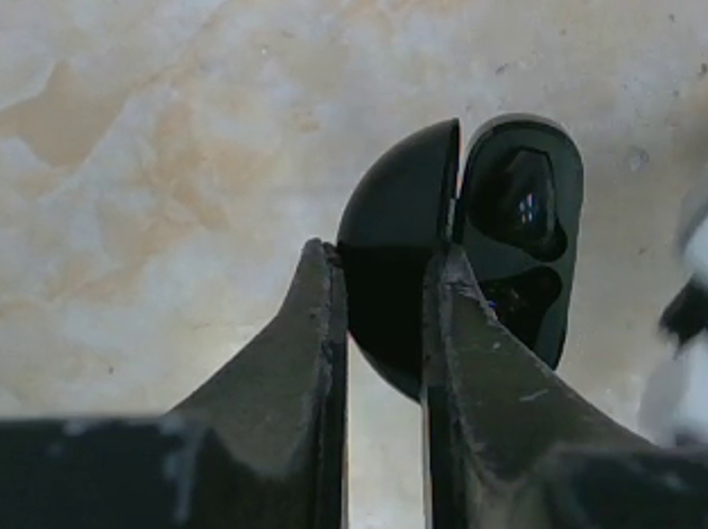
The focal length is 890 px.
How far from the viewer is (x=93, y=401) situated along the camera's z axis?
29.3cm

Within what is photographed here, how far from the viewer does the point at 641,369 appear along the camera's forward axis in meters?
0.33

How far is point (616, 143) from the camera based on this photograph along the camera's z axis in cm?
31.7

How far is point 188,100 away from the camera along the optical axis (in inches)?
11.32

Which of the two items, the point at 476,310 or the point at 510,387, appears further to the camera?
the point at 476,310

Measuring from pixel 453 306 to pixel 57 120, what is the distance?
0.661 feet

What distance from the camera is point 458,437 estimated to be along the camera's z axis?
0.263ft

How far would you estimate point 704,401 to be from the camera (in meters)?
0.18

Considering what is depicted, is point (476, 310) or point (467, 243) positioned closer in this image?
point (476, 310)

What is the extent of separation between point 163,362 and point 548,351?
170 mm

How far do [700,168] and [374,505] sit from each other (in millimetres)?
170

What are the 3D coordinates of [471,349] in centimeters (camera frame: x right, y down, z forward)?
(1.3, 0.9, 10.2)

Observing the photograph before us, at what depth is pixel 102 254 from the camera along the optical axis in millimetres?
288

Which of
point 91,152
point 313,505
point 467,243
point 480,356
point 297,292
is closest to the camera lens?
point 313,505

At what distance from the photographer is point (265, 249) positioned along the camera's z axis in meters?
0.30

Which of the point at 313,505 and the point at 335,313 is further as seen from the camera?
the point at 335,313

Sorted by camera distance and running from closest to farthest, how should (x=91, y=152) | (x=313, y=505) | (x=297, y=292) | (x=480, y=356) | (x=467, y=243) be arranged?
1. (x=313, y=505)
2. (x=480, y=356)
3. (x=297, y=292)
4. (x=467, y=243)
5. (x=91, y=152)

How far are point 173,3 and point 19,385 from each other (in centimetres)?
13.1

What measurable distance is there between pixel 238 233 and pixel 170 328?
0.04 metres

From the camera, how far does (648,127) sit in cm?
31.9

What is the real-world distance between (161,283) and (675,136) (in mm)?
191

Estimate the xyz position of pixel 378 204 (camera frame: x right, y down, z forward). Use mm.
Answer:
(4, -9, 138)

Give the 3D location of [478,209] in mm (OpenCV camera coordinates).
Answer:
(20, -9, 144)
